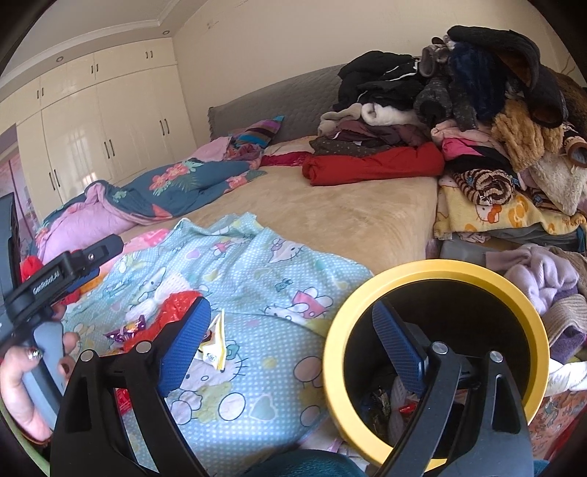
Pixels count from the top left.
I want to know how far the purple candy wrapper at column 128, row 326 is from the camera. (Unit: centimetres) 26.5 cm
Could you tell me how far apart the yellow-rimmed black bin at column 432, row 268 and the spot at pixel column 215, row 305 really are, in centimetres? 32.2 cm
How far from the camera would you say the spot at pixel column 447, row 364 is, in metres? 0.058 m
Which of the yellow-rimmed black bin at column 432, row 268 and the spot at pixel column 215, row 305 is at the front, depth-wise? the yellow-rimmed black bin at column 432, row 268
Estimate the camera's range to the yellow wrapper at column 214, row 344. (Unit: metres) 0.231 m
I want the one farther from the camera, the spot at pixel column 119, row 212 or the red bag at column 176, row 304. the spot at pixel column 119, row 212
